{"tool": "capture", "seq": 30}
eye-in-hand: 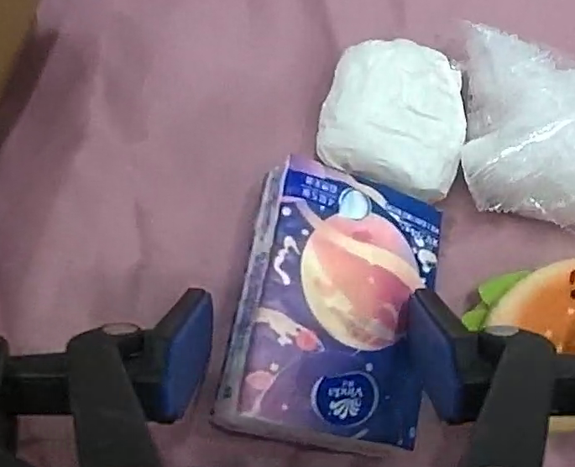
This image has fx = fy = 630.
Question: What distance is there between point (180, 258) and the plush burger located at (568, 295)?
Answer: Straight line: 4.1 inches.

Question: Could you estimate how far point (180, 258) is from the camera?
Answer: About 6.5 inches from the camera.

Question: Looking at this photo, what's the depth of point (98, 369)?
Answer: About 3.6 inches.

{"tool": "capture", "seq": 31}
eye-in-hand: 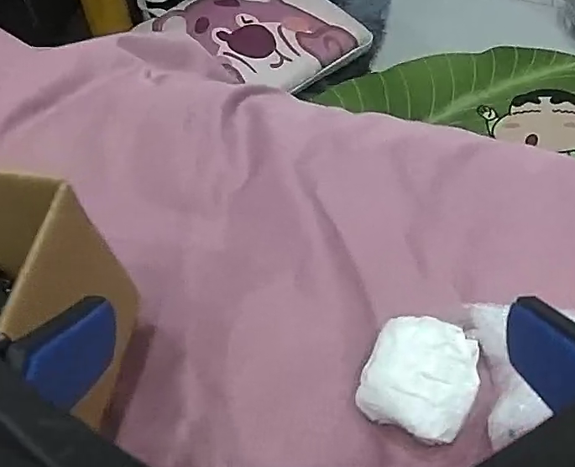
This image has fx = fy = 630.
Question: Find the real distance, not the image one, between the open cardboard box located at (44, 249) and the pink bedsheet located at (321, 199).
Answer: About 5.5 inches.

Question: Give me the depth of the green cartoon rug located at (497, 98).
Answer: The depth is 36.8 inches.

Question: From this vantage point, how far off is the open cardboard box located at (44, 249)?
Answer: Close to 7.4 inches.

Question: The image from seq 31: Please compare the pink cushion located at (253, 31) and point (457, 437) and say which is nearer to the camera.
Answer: I'd say point (457, 437).

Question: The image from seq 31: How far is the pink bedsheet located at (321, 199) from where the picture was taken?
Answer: 11.5 inches or so.

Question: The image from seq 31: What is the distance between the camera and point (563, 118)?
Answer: The camera is 35.2 inches from point (563, 118).

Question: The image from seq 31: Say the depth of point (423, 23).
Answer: It's about 42.1 inches away.

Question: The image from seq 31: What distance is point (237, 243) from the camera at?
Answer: The camera is 11.2 inches from point (237, 243).

